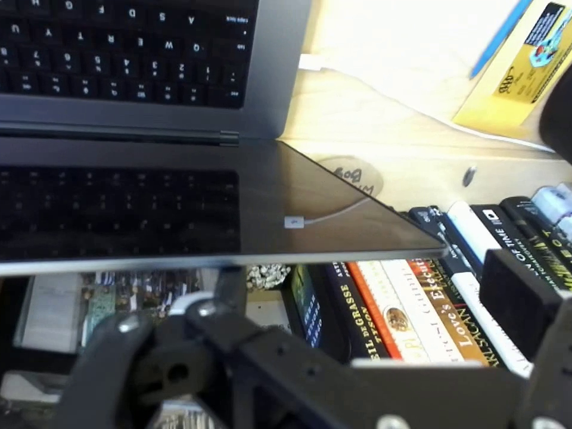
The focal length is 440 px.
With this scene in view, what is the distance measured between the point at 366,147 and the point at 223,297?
0.32 m

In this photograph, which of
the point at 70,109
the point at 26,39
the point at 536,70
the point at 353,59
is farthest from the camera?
the point at 536,70

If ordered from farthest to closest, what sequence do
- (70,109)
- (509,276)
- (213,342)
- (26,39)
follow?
1. (70,109)
2. (26,39)
3. (509,276)
4. (213,342)

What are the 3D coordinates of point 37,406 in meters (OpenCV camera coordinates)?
(-0.150, 0.116, 0.262)

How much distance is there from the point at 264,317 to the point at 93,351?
431mm

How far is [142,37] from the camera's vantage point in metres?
0.30

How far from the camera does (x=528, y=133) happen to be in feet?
1.51

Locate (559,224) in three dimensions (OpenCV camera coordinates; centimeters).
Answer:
(29.5, 1.1, 47.7)

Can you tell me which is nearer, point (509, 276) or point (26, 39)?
point (509, 276)

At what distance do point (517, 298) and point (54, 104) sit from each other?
31.7 cm

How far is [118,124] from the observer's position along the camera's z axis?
0.34 meters

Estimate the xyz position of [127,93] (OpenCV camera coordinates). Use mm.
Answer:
(-118, -90, 324)

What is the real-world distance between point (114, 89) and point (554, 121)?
0.41 metres

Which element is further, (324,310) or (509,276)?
(324,310)

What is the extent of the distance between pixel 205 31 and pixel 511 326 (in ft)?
0.88

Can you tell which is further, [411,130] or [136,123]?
[411,130]

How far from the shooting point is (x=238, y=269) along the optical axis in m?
0.14

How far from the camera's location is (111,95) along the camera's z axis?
0.32 m

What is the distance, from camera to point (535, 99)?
433mm

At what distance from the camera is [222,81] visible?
1.094 feet

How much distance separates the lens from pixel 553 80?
422 millimetres

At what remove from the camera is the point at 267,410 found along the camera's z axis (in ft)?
0.32

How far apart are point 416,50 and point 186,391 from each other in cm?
34.4
